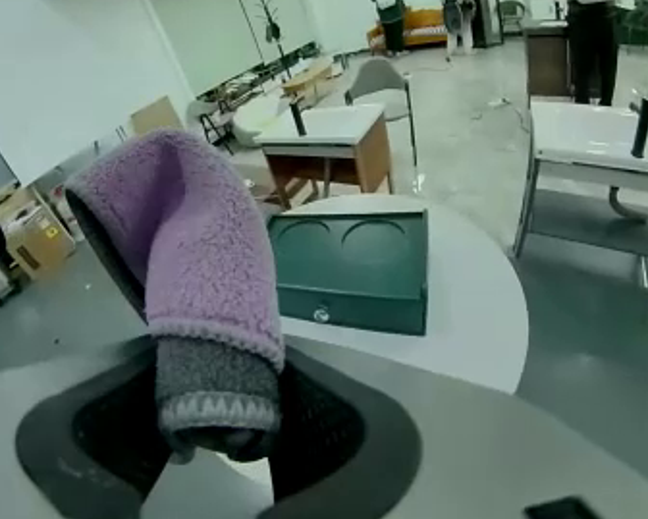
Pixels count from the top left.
can see the box ... Yes.
the point at x=390, y=126 z distance from camera ... 9.5 ft.
line length the point at x=47, y=323 to the point at x=176, y=49 ... 11.7 ft.
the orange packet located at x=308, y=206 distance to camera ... Not in this picture.
